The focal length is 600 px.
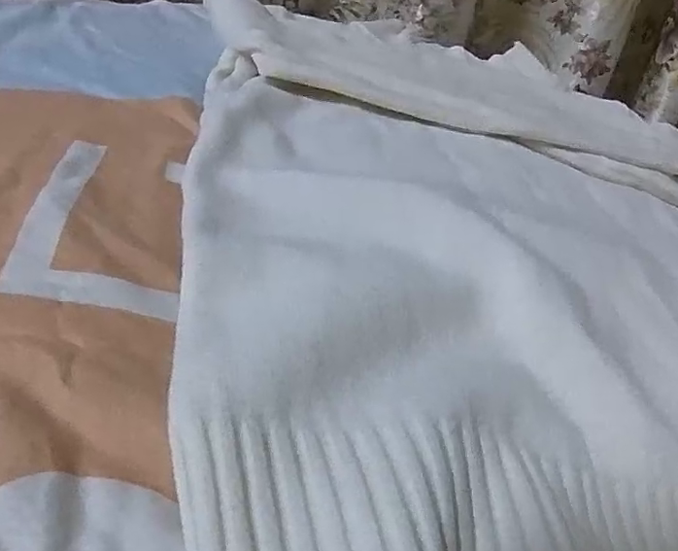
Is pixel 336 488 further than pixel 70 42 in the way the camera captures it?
No

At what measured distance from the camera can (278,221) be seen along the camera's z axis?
0.21 metres

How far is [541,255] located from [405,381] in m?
0.10

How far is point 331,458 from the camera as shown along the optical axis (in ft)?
0.45

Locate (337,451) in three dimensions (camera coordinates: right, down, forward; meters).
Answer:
(0.000, 0.041, 0.137)

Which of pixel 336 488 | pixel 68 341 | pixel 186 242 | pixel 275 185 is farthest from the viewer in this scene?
pixel 275 185

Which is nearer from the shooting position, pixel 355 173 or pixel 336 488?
pixel 336 488

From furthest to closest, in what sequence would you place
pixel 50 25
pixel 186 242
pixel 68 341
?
pixel 50 25 → pixel 186 242 → pixel 68 341

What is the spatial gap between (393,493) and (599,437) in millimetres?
77

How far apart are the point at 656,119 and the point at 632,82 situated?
6.1cm

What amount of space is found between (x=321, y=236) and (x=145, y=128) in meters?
0.12

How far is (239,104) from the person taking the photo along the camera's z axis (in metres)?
0.29

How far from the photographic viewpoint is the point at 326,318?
173mm

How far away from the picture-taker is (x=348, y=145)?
0.29 m

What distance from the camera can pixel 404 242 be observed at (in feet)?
0.71

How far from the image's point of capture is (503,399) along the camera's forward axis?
0.17 meters

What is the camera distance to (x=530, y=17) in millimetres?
720

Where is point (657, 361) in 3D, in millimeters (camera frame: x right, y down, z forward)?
(122, 26, 204)

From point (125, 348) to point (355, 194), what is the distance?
113 millimetres

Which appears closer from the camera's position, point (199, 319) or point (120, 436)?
point (120, 436)

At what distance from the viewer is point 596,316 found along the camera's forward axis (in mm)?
213

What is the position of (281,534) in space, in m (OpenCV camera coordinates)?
(-0.011, 0.054, 0.117)

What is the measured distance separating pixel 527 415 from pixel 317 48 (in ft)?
0.95
